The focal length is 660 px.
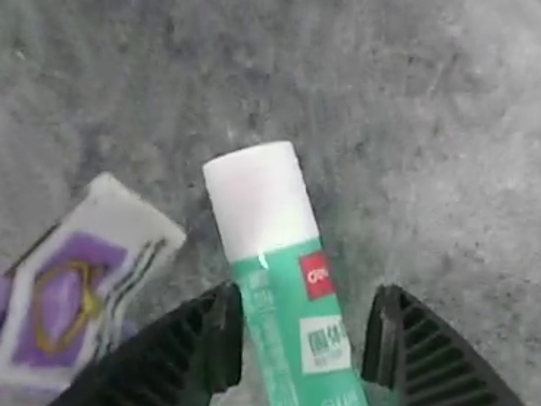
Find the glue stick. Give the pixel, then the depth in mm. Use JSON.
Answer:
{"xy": [280, 289], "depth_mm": 131}

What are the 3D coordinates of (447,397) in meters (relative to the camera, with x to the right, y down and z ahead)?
(0.026, 0.028, 0.095)

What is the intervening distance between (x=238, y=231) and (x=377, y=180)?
35mm

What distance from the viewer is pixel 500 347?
0.144m

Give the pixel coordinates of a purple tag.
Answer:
(78, 289)

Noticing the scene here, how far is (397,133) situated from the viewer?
0.148 meters

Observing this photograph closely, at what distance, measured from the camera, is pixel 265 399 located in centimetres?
14.7

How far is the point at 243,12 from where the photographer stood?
0.152m

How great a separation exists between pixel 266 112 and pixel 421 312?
0.059 m

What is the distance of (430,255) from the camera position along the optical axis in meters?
0.146

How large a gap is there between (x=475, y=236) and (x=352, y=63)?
0.156 feet

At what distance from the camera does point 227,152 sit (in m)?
0.150

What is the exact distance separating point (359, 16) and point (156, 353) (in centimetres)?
8.8

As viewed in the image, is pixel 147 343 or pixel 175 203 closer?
pixel 147 343

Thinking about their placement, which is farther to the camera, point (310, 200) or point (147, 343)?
point (310, 200)

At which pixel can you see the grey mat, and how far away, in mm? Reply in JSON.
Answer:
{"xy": [518, 66], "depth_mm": 146}

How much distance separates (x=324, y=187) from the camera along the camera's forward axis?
148 millimetres

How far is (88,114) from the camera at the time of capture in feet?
0.504

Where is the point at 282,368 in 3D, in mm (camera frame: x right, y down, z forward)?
(2, 33, 131)
